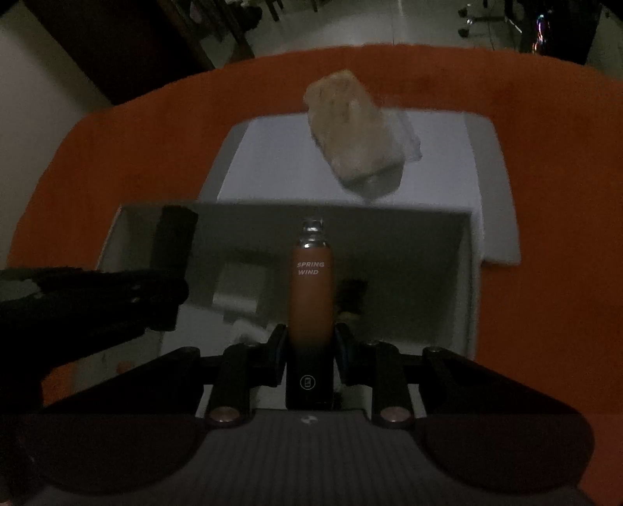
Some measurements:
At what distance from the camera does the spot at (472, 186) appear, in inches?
11.6in
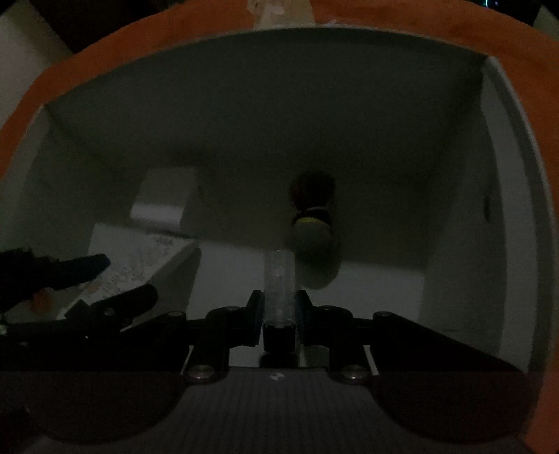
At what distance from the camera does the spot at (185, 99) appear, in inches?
5.7in
